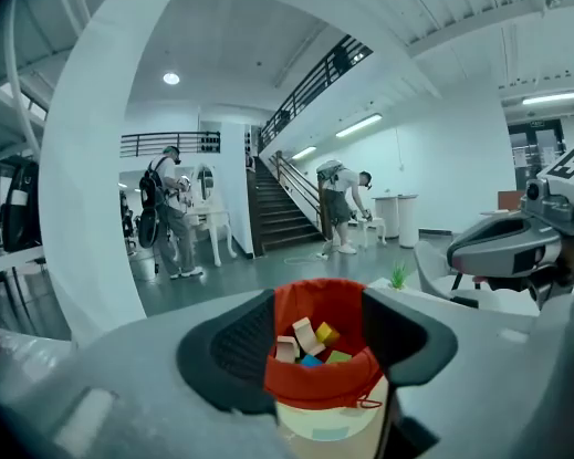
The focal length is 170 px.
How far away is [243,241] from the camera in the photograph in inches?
105.81

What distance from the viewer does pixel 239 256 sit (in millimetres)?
2730

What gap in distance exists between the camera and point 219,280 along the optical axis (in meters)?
1.917

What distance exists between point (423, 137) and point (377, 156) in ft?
3.403

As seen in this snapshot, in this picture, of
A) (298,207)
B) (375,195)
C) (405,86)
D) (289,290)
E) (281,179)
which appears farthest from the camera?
(281,179)

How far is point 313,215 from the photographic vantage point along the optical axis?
12.330ft

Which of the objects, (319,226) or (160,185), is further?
(319,226)

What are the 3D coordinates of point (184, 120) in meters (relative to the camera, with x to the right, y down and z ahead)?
(-3.852, -3.755, 4.896)

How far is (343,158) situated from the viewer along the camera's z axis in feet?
12.599

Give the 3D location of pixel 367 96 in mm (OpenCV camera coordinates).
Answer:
(1281, -2207, 2037)

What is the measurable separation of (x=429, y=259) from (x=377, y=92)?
266.1 cm

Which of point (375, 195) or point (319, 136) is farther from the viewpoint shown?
point (319, 136)

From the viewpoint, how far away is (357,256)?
2.149m

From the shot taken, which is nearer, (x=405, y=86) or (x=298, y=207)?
(x=405, y=86)

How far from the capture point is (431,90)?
1.390 metres

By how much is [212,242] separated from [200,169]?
1.471 m

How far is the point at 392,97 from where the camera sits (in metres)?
2.080

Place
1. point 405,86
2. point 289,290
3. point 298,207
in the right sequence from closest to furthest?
point 289,290
point 405,86
point 298,207

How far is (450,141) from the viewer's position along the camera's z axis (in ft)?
5.382

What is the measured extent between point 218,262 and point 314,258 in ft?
4.442

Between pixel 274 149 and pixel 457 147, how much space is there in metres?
4.624

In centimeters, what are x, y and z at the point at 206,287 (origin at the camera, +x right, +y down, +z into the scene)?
(-89.3, 63.8, 177.7)

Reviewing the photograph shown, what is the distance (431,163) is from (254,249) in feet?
10.792
